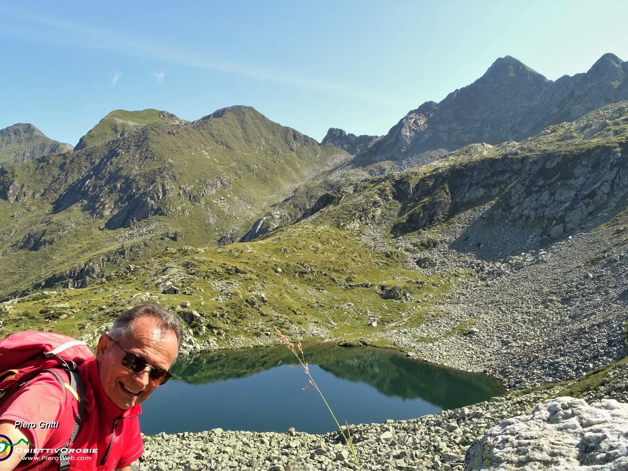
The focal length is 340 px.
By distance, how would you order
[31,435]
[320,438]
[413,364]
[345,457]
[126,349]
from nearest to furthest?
1. [31,435]
2. [126,349]
3. [345,457]
4. [320,438]
5. [413,364]

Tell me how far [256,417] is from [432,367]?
29.1m

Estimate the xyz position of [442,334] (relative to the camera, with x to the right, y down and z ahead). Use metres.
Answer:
(24.72, 19.05, 63.58)

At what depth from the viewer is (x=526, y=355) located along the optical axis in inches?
1766

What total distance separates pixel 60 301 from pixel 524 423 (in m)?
87.2

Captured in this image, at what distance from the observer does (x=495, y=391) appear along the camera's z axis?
132 feet

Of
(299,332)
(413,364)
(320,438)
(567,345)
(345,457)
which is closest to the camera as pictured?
(345,457)

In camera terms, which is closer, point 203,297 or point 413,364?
point 413,364

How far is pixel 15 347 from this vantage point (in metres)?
3.47

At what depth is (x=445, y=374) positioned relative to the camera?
4909 centimetres

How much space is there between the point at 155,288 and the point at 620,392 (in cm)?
8007

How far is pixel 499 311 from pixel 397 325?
20.4m

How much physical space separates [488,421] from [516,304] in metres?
52.3

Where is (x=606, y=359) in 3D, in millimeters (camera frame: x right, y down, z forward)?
(30804, 13077, 34250)

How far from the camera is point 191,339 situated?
63.8 m

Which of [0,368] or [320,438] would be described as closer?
[0,368]

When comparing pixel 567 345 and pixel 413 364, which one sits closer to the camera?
pixel 567 345

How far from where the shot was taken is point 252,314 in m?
75.2

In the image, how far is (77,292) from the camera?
80.3 metres

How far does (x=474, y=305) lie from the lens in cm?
7241

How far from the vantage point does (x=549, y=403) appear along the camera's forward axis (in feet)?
24.3

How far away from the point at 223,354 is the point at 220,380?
11.7 m

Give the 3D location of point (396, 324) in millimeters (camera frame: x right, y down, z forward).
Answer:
(18222, 19581, 73163)
